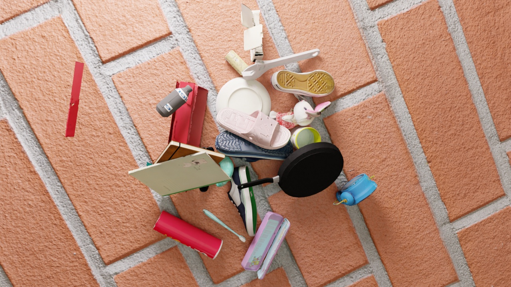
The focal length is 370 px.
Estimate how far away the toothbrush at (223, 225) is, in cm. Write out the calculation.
Opposite edges: (202, 209), (245, 241)
Actual span parallel to the image plane ≈ 17.9 cm
Apparent span = sqrt((245 - 202)^2 + (241 - 209)^2) = 54 px
Depth = focal length * actual span / apparent span = 370 * 17.9 / 54 = 122.6 cm
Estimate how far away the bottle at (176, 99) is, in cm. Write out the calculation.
Opposite edges: (159, 113), (190, 86)
Actual span parallel to the image plane ≈ 11.3 cm
Apparent span = sqrt((190 - 159)^2 + (113 - 86)^2) = 41 px
Depth = focal length * actual span / apparent span = 370 * 11.3 / 41 = 102.0 cm
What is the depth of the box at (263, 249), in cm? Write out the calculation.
Opposite edges: (280, 215), (251, 270)
Actual span parallel to the image plane ≈ 21.0 cm
Apparent span = sqrt((280 - 251)^2 + (270 - 215)^2) = 62 px
Depth = focal length * actual span / apparent span = 370 * 21.0 / 62 = 125.3 cm
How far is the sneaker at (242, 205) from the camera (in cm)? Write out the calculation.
Opposite edges: (235, 167), (250, 236)
Actual span parallel to the image plane ≈ 23.4 cm
Apparent span = sqrt((250 - 235)^2 + (236 - 167)^2) = 71 px
Depth = focal length * actual span / apparent span = 370 * 23.4 / 71 = 121.9 cm
